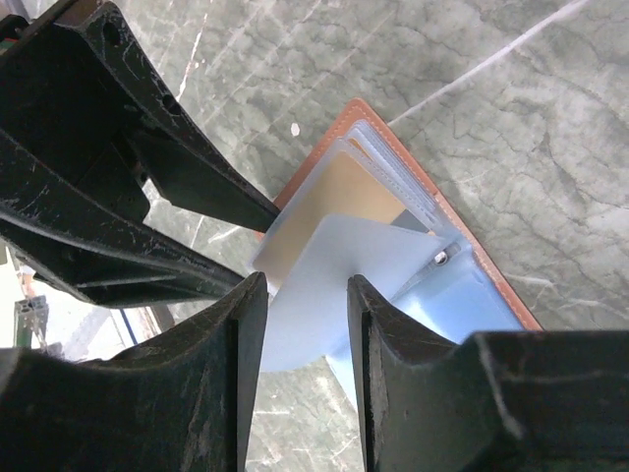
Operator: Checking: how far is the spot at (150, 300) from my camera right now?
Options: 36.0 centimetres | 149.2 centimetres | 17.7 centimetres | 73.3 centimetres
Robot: 17.7 centimetres
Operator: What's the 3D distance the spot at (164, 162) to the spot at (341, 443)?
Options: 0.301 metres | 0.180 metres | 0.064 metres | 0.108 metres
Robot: 0.180 metres
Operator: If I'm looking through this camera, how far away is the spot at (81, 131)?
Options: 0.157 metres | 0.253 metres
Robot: 0.157 metres
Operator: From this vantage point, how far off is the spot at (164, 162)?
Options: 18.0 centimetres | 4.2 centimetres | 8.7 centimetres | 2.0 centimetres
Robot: 18.0 centimetres
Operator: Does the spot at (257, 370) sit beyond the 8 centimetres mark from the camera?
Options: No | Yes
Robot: Yes
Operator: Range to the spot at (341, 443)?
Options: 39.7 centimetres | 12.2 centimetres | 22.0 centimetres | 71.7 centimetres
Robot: 22.0 centimetres
